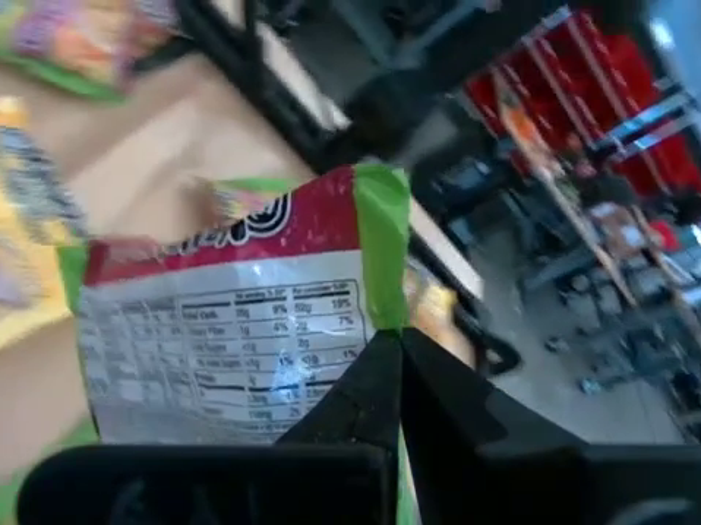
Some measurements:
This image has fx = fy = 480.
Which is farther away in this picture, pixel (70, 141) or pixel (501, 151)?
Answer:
pixel (501, 151)
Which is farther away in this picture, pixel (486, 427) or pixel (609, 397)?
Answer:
pixel (609, 397)
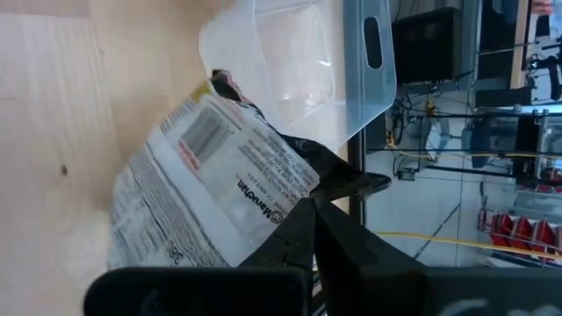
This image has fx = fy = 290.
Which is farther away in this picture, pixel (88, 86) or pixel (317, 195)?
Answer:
pixel (88, 86)
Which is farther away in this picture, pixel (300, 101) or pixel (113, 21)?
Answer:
pixel (300, 101)
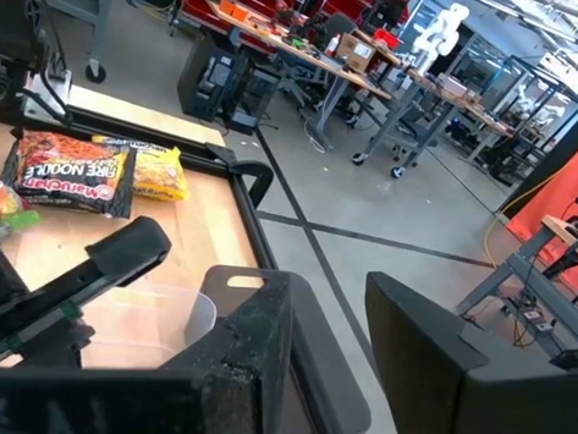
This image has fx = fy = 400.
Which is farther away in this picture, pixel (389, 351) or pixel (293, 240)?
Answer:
pixel (293, 240)
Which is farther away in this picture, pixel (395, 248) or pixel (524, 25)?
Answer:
pixel (524, 25)
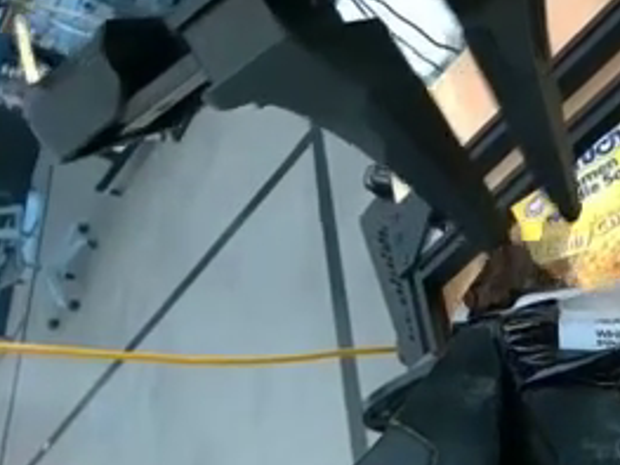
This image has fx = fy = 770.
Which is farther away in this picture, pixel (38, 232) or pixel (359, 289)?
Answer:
pixel (38, 232)
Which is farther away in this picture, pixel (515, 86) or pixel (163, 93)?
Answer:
pixel (163, 93)
